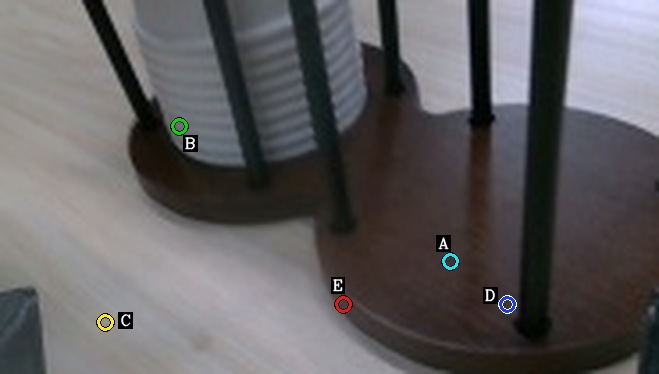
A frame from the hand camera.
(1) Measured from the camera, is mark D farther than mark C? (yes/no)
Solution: No.
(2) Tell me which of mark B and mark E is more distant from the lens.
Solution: Mark B.
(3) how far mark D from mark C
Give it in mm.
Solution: 116 mm.
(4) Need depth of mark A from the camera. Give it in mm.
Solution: 208 mm.
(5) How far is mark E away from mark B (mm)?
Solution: 91 mm.
